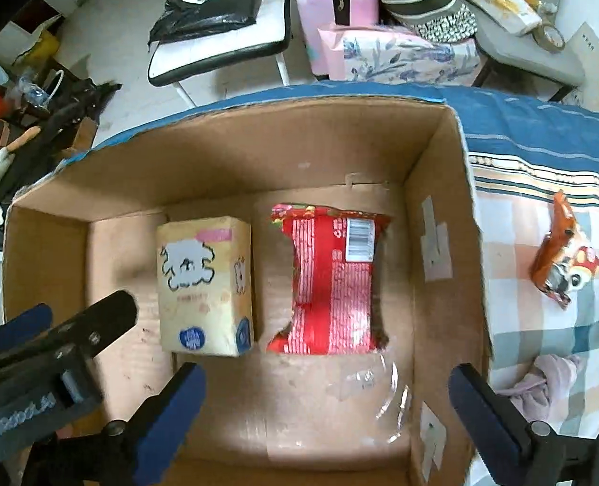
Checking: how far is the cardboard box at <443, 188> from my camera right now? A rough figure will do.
0.14 m.
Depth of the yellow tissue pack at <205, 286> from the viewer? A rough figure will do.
0.19 m.
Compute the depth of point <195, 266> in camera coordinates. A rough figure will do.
0.19 m.
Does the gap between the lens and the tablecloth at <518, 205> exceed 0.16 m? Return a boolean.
True
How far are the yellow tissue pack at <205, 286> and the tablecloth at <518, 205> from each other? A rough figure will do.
0.26 m.
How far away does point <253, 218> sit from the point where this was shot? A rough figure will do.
0.23 m.
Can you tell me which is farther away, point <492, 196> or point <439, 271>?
Point <492, 196>.
